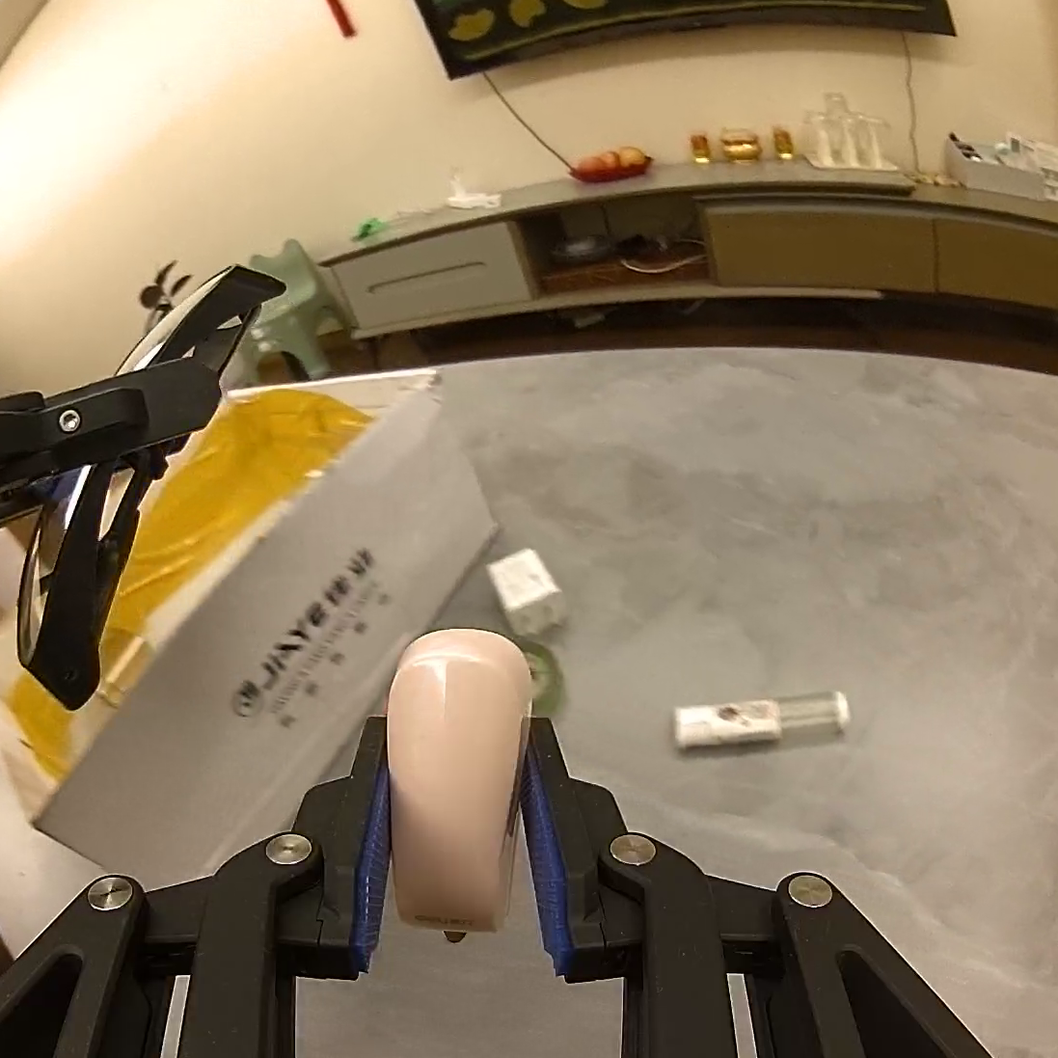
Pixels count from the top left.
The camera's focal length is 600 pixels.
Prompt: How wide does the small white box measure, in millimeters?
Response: 33

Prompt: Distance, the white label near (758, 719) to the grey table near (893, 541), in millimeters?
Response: 151

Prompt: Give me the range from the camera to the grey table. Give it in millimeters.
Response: 273

